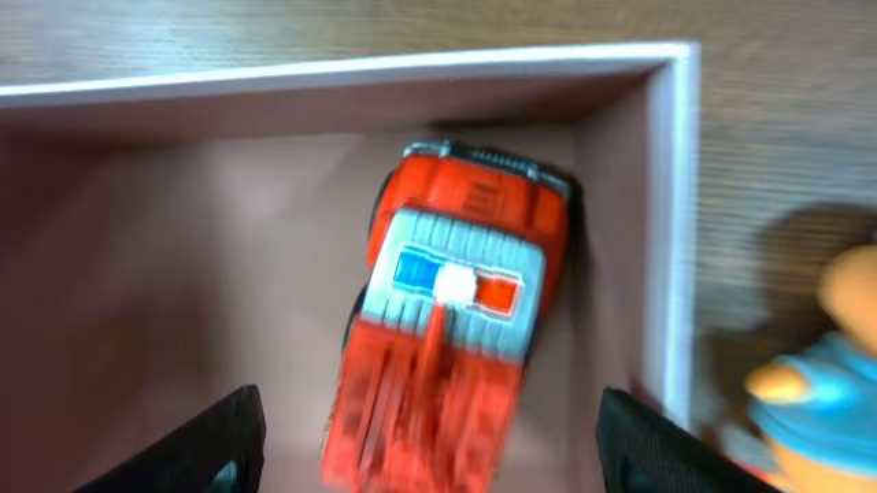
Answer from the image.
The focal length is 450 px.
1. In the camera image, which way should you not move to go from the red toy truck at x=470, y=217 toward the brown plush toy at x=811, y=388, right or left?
left
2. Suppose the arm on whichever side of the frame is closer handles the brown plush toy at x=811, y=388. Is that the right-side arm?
yes
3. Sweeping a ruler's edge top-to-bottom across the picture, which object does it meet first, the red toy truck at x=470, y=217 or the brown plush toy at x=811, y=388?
the red toy truck
